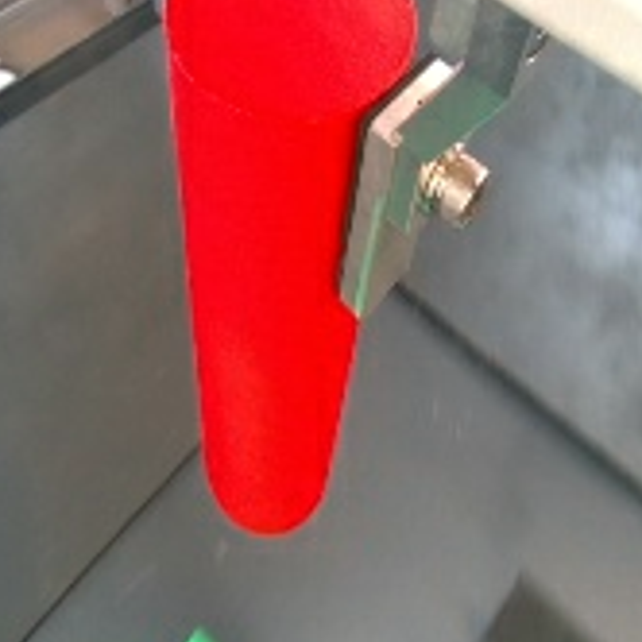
The estimated depth of the spot at (311,179) from the camera is 12.0 centimeters.
The real-world distance between the spot at (527,419) and the spot at (245,361) is approximately 37.4 centimeters.
The 3D distance between the spot at (585,566) and the spot at (71,516) comes to 34.4 centimeters.
